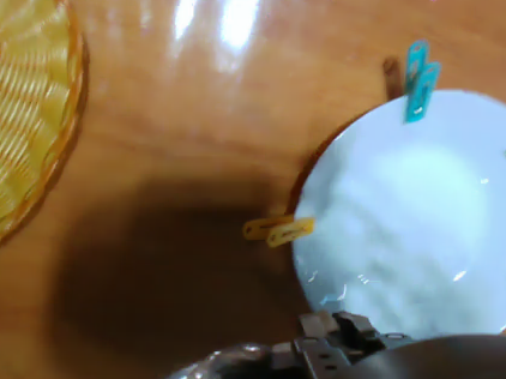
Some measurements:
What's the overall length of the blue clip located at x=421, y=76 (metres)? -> Roughly 0.052 metres.
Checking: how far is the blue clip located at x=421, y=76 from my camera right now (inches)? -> Maybe 15.0 inches.
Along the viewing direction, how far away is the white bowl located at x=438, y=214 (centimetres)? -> Roughly 44.1 centimetres.
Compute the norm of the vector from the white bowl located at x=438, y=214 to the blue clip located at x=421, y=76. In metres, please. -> Best guess: 0.119 metres.
